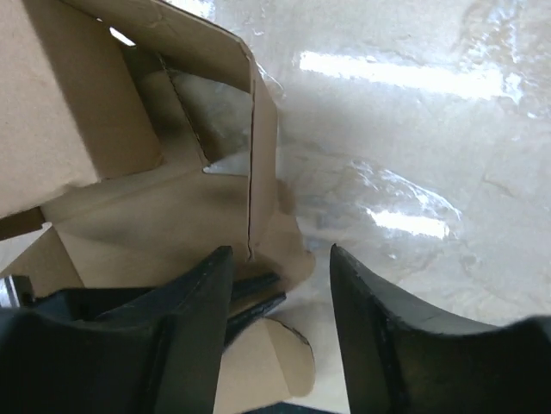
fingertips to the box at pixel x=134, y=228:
113mm
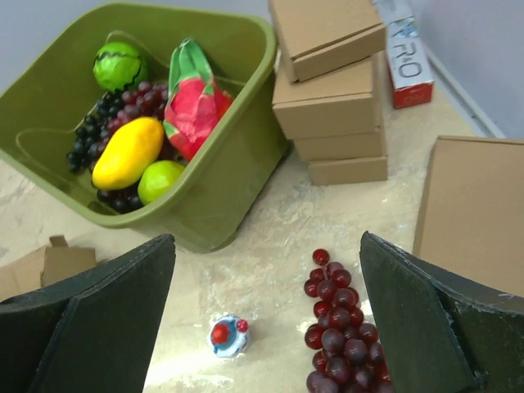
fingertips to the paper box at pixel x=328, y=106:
185mm
